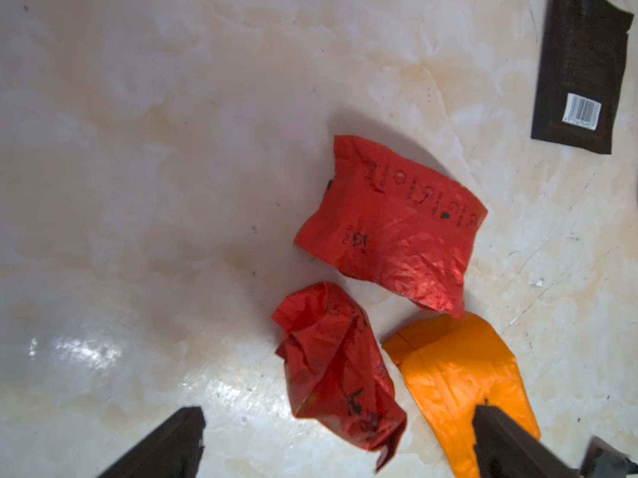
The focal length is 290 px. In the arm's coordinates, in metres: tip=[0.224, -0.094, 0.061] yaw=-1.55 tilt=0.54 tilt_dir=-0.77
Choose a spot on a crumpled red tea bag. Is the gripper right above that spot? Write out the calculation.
Crumpled red tea bag: at (335, 369)
Spot straight below the gripper: (324, 404)
Gap right in the image ≈ 0.005 m
Gap up in the image ≈ 0.010 m
Image right, in the arm's axes = (cos(yaw), sin(yaw)) = (cos(-1.55), sin(-1.55)) = (0.021, -1.000)
Image up, in the arm's axes = (-sin(yaw), cos(yaw)) = (1.000, 0.021)
Move = gap right × image right + gap up × image up = 0.005 × (0.021, -1.000) + 0.010 × (1.000, 0.021) = (0.010, -0.005) m
New position = tip + move = (0.224, -0.094) + (0.010, -0.005) = (0.234, -0.099) m
Length of the move = √(0.010² + (-0.005)²) = 0.011 m
Lined up (within 0.02 m)? 0.011 < 0.02, so yes
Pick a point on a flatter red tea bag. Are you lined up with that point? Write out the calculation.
Flatter red tea bag: at (393, 229)
Spot straight below the gripper: (324, 404)
Gap right in the image ≈ 0.036 m
Gap up in the image ≈ 0.058 m
Image right, in the arm's axes = (cos(yaw), sin(yaw)) = (cos(-1.55), sin(-1.55)) = (0.021, -1.000)
Image up, in the arm's axes = (-sin(yaw), cos(yaw)) = (1.000, 0.021)
Move = gap right × image right + gap up × image up = 0.036 × (0.021, -1.000) + 0.058 × (1.000, 0.021) = (0.059, -0.035) m
New position = tip + move = (0.224, -0.094) + (0.059, -0.035) = (0.283, -0.129) m
Length of the move = √(0.059² + (-0.035)²) = 0.069 m
Lined up (within 0.02 m)? 0.069 ≥ 0.02, so no
